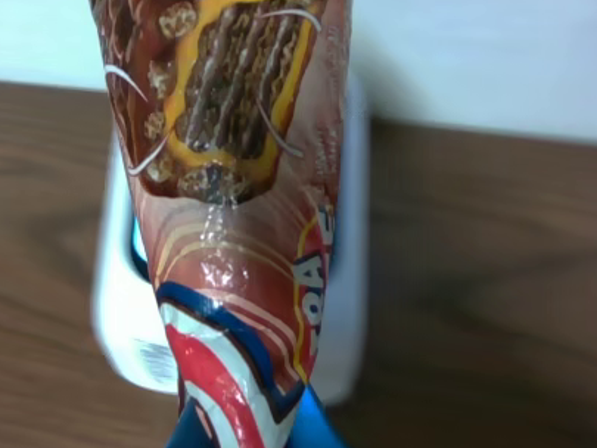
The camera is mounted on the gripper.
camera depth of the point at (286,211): 7 cm
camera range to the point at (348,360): 17 cm
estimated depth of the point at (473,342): 22 cm
